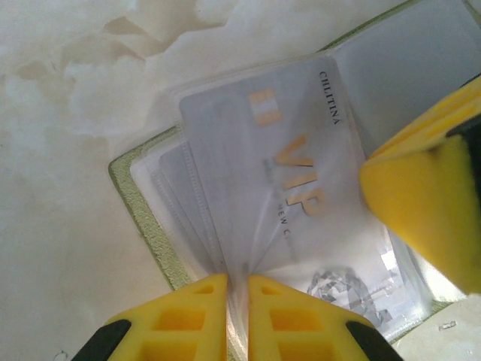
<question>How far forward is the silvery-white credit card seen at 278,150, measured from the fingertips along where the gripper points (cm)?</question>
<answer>2.3 centimeters</answer>
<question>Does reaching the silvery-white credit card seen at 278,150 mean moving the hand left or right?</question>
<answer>right</answer>
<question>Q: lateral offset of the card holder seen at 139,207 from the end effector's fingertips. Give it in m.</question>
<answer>left 0.035 meters</answer>
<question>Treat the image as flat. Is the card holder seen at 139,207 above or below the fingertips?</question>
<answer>above</answer>
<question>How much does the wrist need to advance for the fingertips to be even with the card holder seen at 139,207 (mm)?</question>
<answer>22 millimeters</answer>
